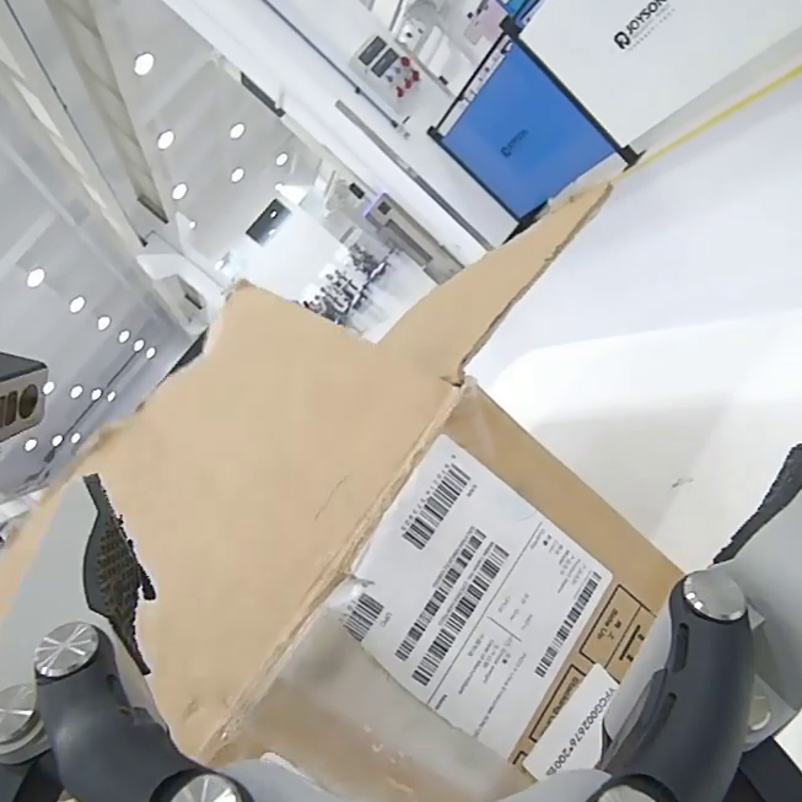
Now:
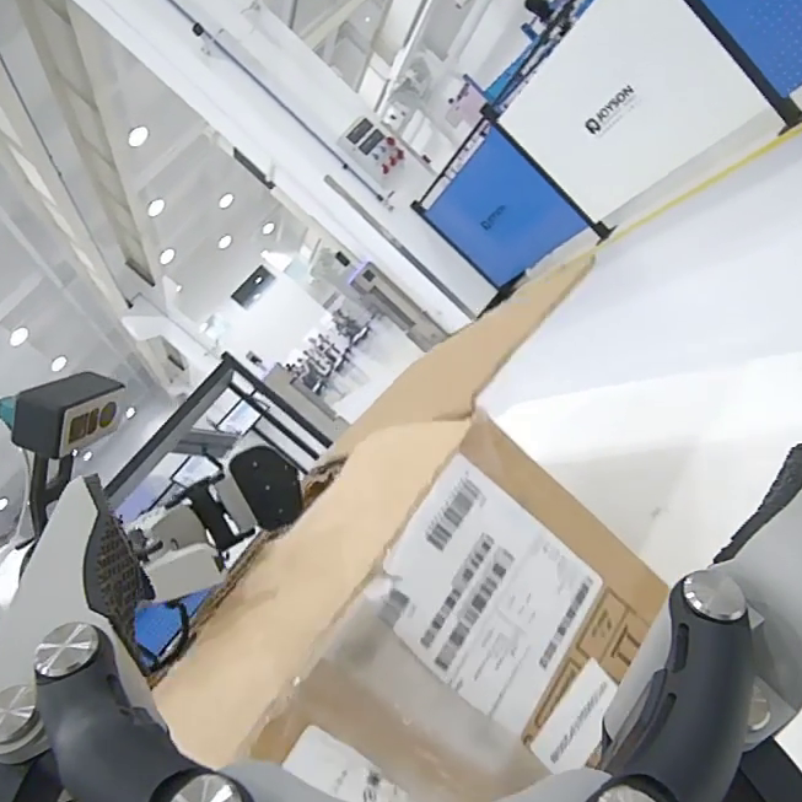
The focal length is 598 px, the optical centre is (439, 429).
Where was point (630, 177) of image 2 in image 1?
[661, 96]
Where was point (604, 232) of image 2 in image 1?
[632, 158]
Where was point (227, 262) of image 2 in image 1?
[241, 196]
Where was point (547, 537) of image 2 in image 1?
[548, 528]
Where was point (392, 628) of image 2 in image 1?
[360, 640]
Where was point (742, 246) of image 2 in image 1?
[779, 173]
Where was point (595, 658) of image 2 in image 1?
[600, 663]
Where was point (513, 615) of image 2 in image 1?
[507, 619]
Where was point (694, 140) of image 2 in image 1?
[730, 56]
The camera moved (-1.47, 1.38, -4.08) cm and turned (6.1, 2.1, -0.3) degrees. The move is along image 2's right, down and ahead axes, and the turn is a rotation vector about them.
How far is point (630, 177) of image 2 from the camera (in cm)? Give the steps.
Match in image 1: (661, 96)
Lens distortion: too large to triangulate
Depth ~ 351.0 cm
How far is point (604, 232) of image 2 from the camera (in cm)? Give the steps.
Match in image 1: (632, 158)
Lens distortion: too large to triangulate
Depth ~ 397.3 cm
